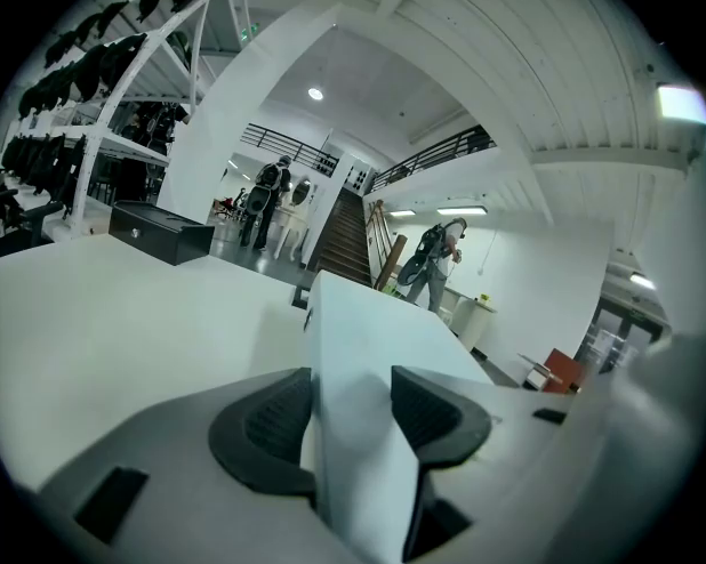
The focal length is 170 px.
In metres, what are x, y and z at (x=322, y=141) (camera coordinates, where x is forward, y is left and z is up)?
(5.514, 1.151, 5.452)

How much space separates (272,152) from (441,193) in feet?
18.81

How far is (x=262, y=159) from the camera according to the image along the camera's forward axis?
16.156 feet

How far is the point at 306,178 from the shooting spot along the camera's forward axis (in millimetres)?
3042

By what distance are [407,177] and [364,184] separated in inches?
138.72

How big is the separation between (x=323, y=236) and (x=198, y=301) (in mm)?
2763

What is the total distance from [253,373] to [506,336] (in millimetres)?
3230

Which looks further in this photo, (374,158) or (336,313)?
(374,158)

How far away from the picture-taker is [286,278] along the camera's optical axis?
7.374ft

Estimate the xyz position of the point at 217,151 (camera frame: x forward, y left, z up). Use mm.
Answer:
(674, 754, 737)

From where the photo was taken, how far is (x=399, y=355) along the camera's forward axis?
13.3 centimetres

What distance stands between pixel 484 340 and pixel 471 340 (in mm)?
387

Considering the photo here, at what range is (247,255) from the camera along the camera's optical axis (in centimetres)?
240.6

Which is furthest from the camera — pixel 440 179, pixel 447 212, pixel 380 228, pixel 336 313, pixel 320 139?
pixel 320 139

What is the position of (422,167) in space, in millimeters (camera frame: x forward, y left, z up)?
(3694, -1732, 2879)

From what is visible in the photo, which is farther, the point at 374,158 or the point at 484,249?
the point at 374,158

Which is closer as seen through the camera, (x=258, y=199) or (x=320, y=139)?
(x=258, y=199)

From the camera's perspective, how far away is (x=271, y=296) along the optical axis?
38.0 cm

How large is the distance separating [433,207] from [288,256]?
3853 mm

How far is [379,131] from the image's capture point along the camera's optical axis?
18.032ft

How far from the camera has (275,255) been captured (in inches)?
108.45

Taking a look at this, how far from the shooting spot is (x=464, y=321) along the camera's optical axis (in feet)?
8.73

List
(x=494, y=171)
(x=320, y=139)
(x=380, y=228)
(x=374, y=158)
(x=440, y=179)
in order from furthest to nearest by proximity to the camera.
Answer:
(x=374, y=158)
(x=320, y=139)
(x=380, y=228)
(x=440, y=179)
(x=494, y=171)
